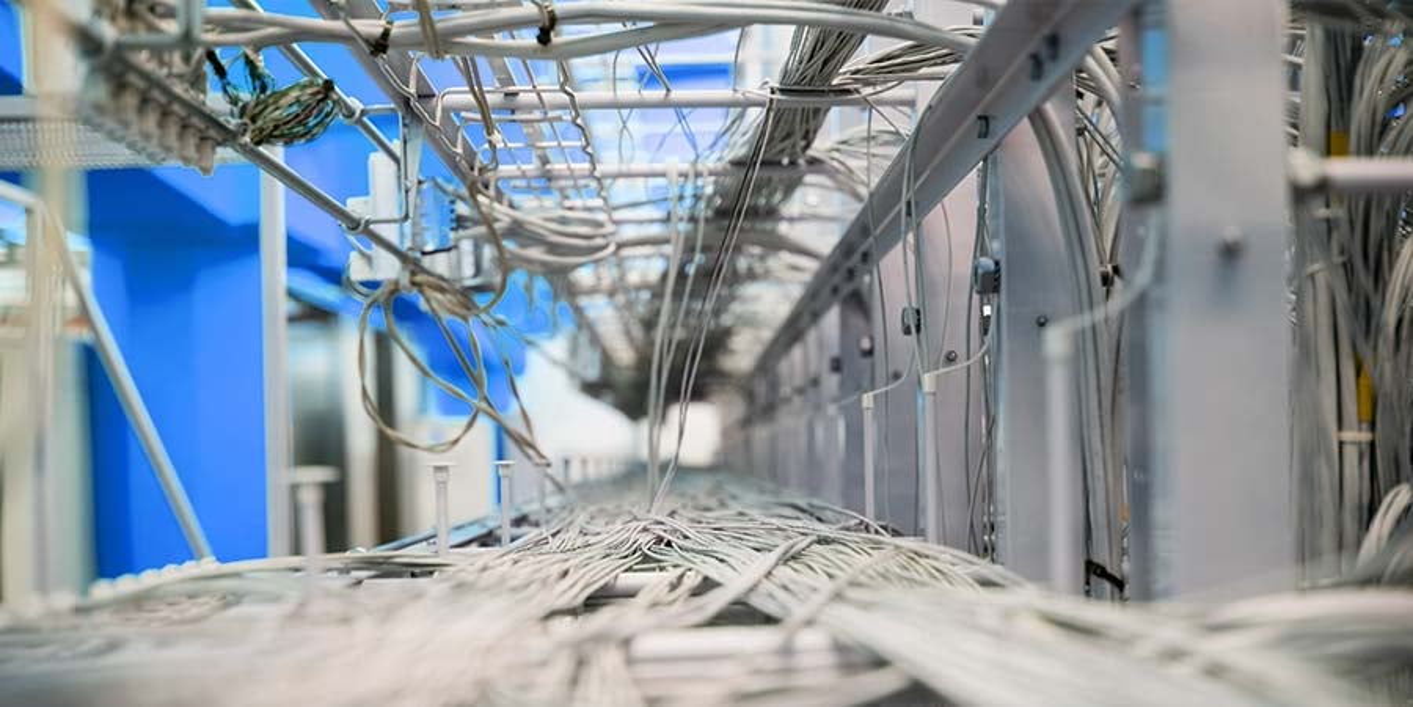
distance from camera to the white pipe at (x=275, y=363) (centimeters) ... 203
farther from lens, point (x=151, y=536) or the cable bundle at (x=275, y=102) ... point (x=151, y=536)
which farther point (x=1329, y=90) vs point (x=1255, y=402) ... point (x=1329, y=90)
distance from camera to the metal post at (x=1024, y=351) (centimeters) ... 122
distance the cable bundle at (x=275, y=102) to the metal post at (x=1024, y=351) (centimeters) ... 77
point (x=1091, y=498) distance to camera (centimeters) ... 123
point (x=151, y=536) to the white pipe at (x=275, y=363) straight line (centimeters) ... 58
